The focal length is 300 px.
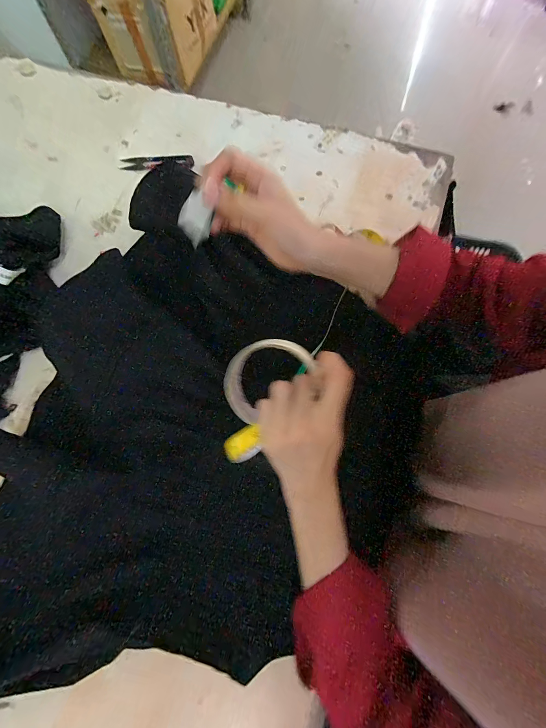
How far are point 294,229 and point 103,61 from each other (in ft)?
5.578

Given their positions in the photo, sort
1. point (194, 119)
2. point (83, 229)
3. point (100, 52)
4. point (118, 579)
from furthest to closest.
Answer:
point (100, 52) → point (194, 119) → point (83, 229) → point (118, 579)

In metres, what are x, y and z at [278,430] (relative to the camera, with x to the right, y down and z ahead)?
(0.005, 0.058, 0.262)

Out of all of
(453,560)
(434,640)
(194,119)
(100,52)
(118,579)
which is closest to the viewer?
(434,640)

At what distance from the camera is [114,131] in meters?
0.495

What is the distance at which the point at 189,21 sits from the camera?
1.185m

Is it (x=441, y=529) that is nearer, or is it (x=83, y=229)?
(x=441, y=529)

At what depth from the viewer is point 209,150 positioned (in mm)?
484

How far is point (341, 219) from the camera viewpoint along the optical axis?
0.454m

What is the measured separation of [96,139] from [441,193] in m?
0.553

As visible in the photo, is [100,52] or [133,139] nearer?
[133,139]

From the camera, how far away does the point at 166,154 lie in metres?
0.488

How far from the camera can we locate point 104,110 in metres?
0.505

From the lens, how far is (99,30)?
3.890 ft

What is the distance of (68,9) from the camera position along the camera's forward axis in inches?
44.78

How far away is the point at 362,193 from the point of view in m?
0.455

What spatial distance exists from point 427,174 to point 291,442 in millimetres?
467

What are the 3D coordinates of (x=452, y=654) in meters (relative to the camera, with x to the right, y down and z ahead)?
(0.140, 0.226, 0.236)

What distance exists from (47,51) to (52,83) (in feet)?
4.144

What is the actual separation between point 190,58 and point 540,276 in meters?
1.593

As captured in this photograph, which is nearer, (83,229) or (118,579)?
(118,579)

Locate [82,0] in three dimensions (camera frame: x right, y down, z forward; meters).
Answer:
(-0.691, -1.314, 1.096)

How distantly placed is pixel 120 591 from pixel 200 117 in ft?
2.179
